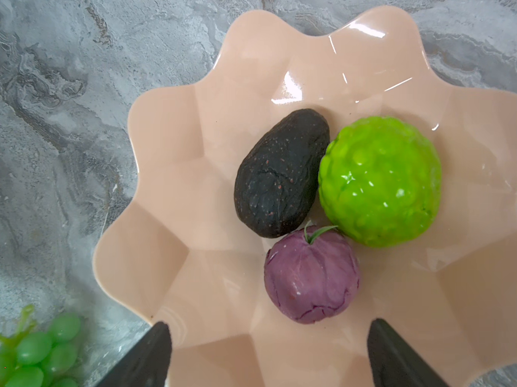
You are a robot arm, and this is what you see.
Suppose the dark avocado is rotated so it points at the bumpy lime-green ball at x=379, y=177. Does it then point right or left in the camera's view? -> right
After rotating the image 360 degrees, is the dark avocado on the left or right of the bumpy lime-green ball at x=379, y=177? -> left
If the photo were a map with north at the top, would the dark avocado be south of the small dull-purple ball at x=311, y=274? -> no
